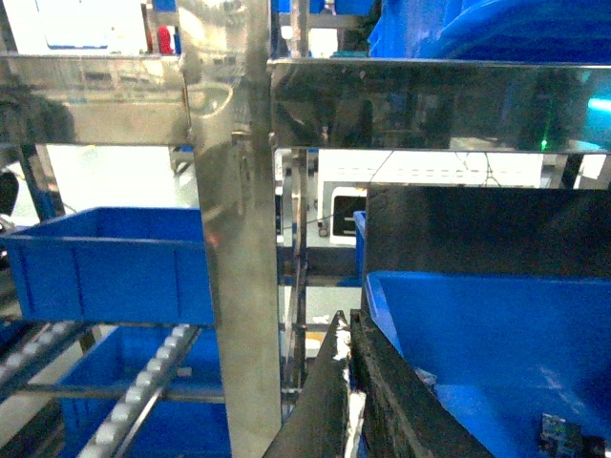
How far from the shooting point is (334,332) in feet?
0.299

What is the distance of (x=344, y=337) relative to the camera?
88mm

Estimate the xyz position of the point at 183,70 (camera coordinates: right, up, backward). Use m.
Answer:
(-0.053, 0.069, -0.157)

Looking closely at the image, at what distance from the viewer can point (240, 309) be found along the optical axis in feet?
0.686

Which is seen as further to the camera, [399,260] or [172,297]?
[172,297]

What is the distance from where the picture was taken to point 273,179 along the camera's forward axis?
213 millimetres

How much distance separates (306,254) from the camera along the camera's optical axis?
1016mm

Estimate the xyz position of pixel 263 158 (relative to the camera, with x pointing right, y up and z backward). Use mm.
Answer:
(-22, 36, -175)

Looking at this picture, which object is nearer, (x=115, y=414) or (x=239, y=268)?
(x=239, y=268)

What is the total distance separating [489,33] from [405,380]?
0.167 meters

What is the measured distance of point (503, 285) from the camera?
1.608 feet

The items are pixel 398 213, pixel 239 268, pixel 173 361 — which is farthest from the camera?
pixel 173 361

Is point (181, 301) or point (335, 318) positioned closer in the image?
point (335, 318)

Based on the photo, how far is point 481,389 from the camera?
0.520 meters

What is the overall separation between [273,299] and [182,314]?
1.886 feet

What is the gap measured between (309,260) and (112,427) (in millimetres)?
637

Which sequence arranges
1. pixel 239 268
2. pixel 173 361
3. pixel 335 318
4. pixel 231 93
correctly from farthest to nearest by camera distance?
pixel 173 361
pixel 239 268
pixel 231 93
pixel 335 318

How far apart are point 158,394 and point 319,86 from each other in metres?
0.556

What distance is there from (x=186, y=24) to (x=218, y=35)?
0.82 inches

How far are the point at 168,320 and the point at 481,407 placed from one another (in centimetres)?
54.7

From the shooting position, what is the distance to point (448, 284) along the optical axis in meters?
0.491

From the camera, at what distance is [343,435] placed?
0.062 m

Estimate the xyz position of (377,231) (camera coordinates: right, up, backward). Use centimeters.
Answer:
(8.2, 0.9, -49.1)
